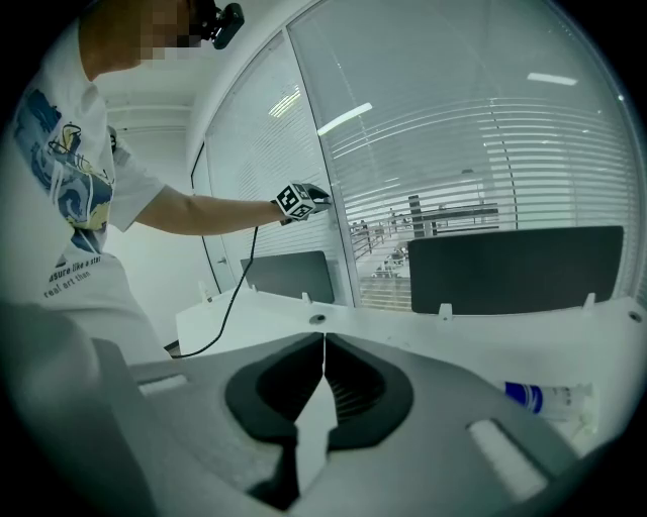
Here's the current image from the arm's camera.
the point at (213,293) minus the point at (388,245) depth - 60.6 inches.
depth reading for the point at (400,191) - 16.2 inches.
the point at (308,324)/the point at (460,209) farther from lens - The point at (308,324).
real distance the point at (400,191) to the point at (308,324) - 22.2 inches.
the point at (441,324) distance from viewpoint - 14.6 inches.
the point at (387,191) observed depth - 17.1 inches.
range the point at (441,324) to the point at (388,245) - 11.7 inches.
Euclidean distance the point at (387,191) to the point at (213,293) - 101.5 inches.
